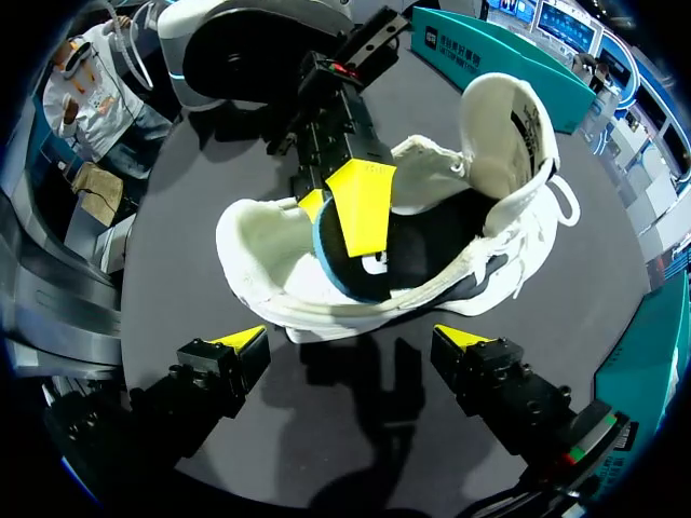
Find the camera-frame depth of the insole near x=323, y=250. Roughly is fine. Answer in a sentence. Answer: In this image, the depth of the insole near x=323, y=250 is roughly 96 millimetres.
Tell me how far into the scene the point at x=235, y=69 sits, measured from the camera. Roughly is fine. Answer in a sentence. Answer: The camera sees the point at x=235, y=69 at a depth of 84 millimetres.
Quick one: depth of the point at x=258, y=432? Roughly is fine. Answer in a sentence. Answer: The point at x=258, y=432 sits 145 millimetres from the camera.
